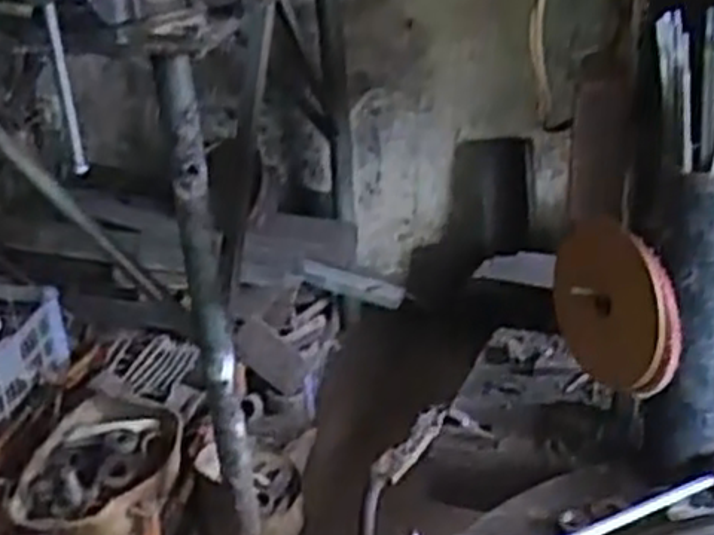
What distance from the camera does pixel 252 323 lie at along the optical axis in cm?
203.6

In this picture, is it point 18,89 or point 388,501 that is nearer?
point 388,501

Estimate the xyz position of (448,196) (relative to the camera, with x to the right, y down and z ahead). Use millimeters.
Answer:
(207, -160, 2376)

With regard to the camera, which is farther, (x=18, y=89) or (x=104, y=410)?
(x=18, y=89)

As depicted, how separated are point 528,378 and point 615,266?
220 millimetres

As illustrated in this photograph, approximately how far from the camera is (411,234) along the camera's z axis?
243.8 cm

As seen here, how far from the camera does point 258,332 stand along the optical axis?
2028 millimetres

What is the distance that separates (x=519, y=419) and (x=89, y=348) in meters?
1.450

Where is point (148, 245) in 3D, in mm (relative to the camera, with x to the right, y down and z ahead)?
(-423, -44, 2158)

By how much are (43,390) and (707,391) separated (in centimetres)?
154.3

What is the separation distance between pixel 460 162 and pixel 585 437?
1639mm

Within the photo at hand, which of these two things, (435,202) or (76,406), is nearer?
(76,406)

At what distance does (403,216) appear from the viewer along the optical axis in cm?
241.7

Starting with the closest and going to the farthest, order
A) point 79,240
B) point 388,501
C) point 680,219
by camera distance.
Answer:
point 680,219
point 388,501
point 79,240

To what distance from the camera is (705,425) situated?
64.0 centimetres

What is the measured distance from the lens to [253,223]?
2166 mm

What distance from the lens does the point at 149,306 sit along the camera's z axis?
2.019 metres

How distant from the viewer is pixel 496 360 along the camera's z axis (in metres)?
0.860

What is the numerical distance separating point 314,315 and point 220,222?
325mm

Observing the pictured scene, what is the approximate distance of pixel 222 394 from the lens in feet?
5.047

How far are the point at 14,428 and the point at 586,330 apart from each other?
141.5 centimetres

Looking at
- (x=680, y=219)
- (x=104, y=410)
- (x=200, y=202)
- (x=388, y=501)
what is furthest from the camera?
(x=104, y=410)

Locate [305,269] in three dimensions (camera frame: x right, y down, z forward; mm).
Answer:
(-102, 4, 2105)
